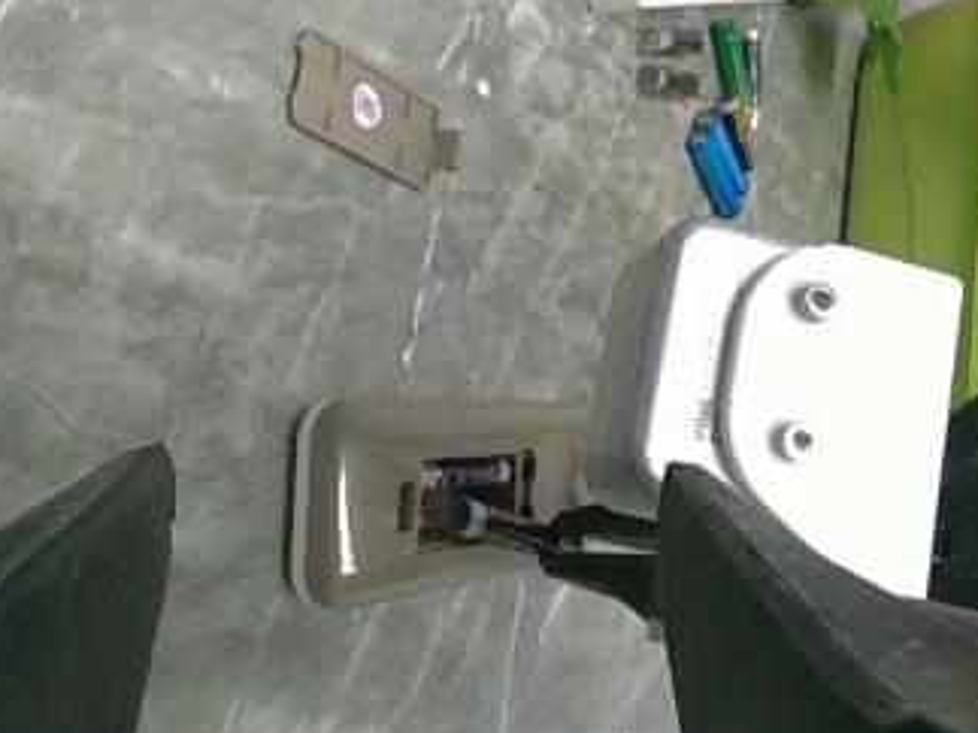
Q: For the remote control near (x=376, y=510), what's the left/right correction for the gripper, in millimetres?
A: Left: 15 mm
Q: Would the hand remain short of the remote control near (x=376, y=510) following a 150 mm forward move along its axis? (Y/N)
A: N
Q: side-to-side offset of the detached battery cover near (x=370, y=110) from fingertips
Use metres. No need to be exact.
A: Left: 0.02 m
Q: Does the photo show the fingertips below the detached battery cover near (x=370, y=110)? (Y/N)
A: Y
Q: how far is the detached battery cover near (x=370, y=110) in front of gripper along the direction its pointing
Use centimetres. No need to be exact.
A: Roughly 16 cm
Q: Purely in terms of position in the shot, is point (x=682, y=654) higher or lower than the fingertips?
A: Lower
